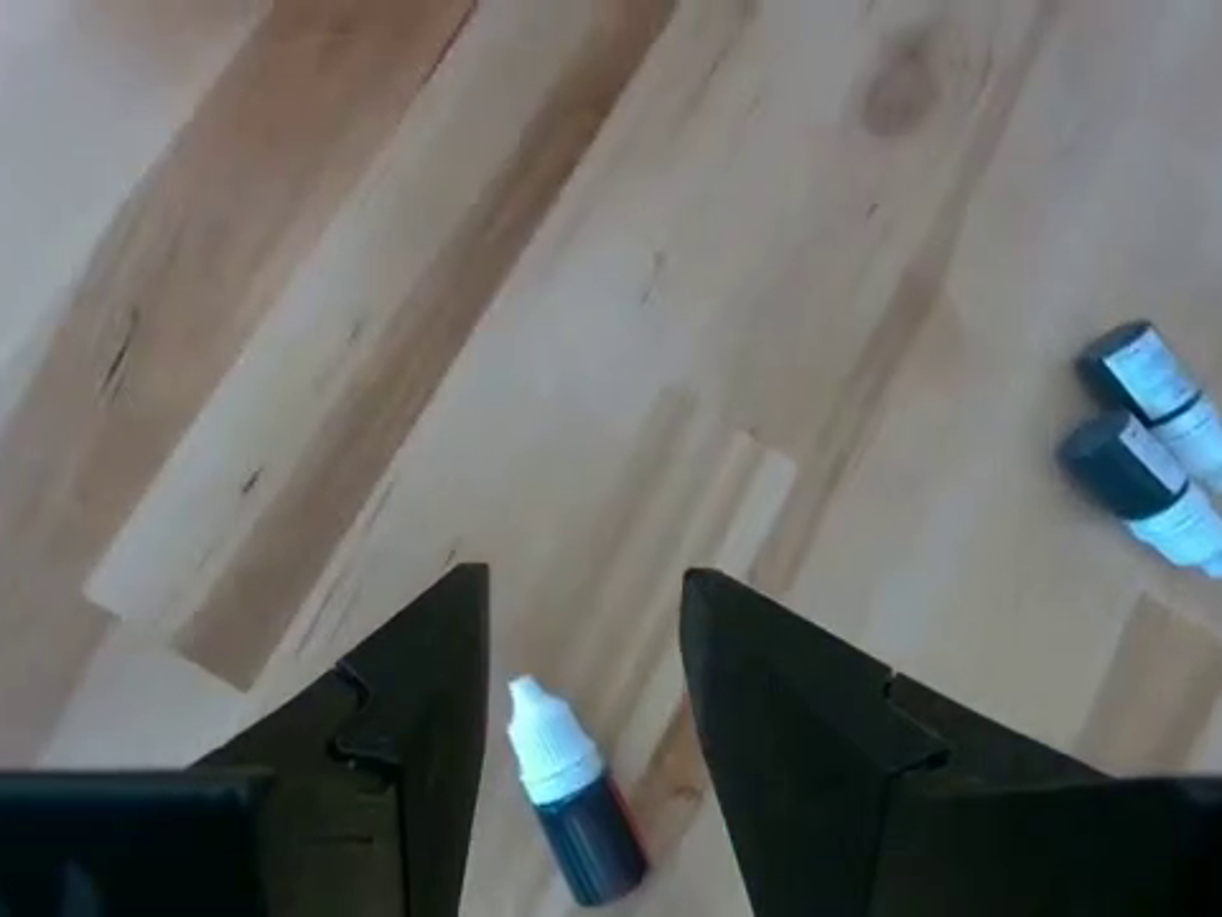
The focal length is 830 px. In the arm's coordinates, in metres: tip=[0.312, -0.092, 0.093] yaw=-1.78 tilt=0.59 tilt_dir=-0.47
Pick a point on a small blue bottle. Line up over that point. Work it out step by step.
Small blue bottle: pixel (579, 803)
Spot straight below the gripper: (505, 628)
Error right in the image ≈ 0.013 m
Error up in the image ≈ -0.037 m
Image right, in the arm's axes = (cos(yaw), sin(yaw)) = (cos(-1.78), sin(-1.78)) = (-0.208, -0.978)
Image up, in the arm's axes = (-sin(yaw), cos(yaw)) = (0.978, -0.208)
Move = error right × image right + error up × image up = 0.013 × (-0.208, -0.978) + (-0.037) × (0.978, -0.208) = (-0.039, -0.005) m
Target = tip + move = (0.312, -0.092) + (-0.039, -0.005) = (0.273, -0.097) m
Distance to move = √((-0.039)² + (-0.005)²) = 0.039 m
Lined up before moving (within 0.02 m)? 0.039 ≥ 0.02, so no
